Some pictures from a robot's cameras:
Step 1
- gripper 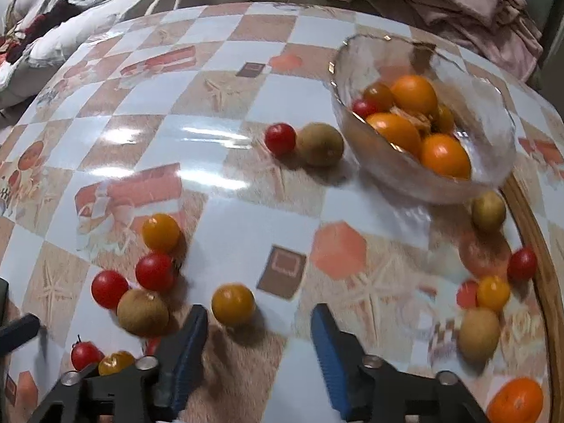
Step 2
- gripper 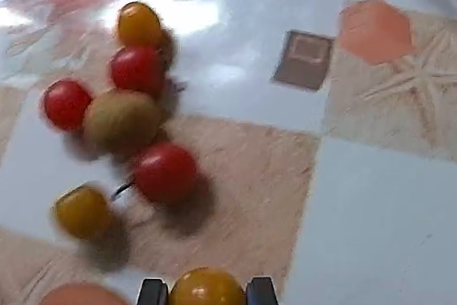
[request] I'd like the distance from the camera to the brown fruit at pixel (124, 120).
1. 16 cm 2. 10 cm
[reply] 1
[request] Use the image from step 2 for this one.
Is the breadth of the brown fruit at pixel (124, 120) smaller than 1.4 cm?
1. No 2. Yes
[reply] 1
